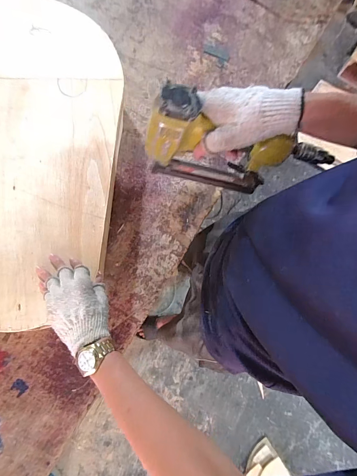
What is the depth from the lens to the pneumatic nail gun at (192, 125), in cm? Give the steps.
Edges: (148, 121), (332, 164)
True size across the view: about 28.2 cm
Size in pixels = sqrt((332 - 148)^2 + (164 - 121)^2) = 189 px
Focal length: about 290 px
Depth = focal length * true size / size in pixels = 290 * 28.2 / 189 = 43.3 cm
